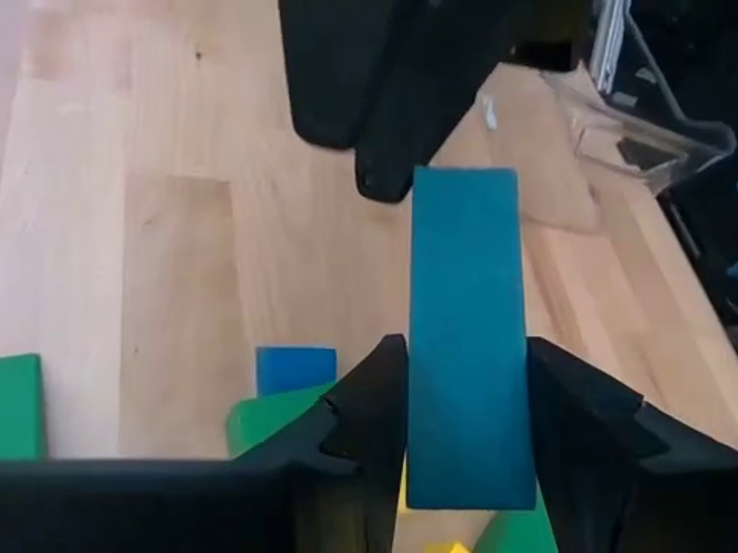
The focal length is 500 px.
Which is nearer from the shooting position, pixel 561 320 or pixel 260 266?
pixel 260 266

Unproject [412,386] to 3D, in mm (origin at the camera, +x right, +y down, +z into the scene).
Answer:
(9, 21, 94)

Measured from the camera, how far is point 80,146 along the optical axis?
24.9 cm

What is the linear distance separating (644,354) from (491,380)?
28.8 centimetres

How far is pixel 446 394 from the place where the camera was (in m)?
0.09

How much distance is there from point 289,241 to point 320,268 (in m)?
0.02

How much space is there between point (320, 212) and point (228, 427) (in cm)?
13.0

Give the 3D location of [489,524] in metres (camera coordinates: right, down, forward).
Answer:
(0.056, 0.115, 0.223)

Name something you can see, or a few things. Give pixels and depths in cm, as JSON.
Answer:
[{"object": "long teal block", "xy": [462, 277], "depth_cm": 9.9}]

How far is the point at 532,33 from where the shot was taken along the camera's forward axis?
0.14 meters

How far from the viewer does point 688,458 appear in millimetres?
54

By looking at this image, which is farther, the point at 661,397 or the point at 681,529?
the point at 661,397

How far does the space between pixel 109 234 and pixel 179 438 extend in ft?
0.32

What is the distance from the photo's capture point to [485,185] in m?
0.10

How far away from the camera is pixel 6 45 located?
0.26 m

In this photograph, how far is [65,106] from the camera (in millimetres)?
257

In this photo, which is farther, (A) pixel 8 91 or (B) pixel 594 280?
(B) pixel 594 280

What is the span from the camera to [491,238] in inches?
3.92
